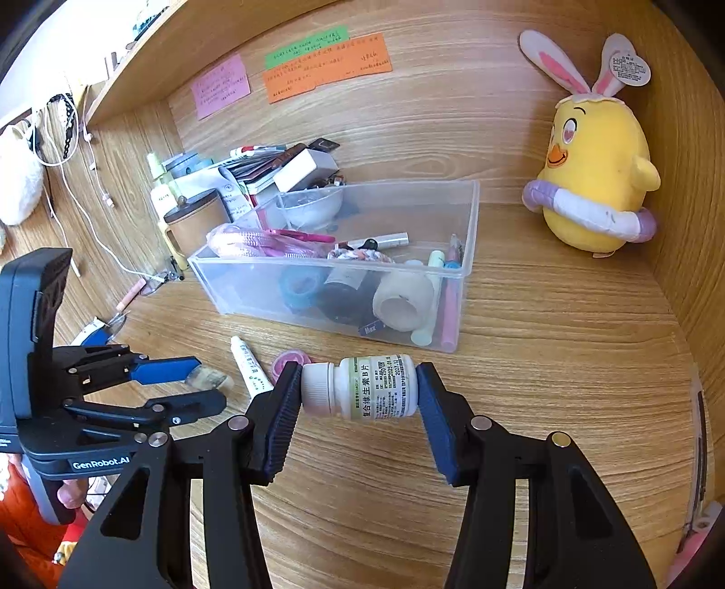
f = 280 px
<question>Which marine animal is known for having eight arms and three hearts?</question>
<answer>The octopus</answer>
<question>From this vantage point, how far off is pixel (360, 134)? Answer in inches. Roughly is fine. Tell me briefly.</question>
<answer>From the lens, pixel (360, 134) is about 14 inches away.</answer>
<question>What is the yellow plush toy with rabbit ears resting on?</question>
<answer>The wooden desk surface</answer>
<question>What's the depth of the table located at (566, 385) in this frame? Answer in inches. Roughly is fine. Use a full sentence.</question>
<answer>The scene depth at the table located at (566, 385) is 6 inches.</answer>
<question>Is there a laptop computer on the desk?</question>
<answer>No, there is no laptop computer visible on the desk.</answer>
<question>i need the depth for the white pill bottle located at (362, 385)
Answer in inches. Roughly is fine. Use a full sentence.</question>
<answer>The white pill bottle located at (362, 385) has a depth from the camera of 4 inches.</answer>
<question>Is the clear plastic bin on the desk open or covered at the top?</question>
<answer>Open at the top</answer>
